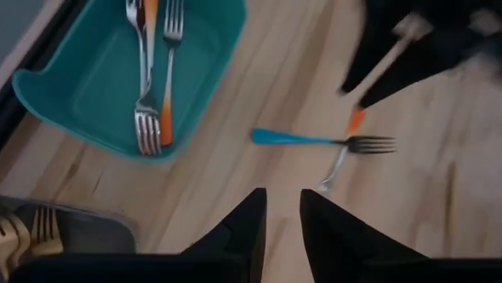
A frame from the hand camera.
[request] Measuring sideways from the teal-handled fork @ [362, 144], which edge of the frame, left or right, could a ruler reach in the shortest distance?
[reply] right
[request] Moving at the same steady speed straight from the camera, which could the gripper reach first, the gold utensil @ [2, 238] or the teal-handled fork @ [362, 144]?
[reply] the gold utensil
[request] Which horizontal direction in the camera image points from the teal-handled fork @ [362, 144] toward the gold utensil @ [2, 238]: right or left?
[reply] left
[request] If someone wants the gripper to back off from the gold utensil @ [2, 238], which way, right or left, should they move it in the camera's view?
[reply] right
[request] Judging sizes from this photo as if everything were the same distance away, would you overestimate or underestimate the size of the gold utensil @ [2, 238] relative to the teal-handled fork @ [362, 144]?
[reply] overestimate
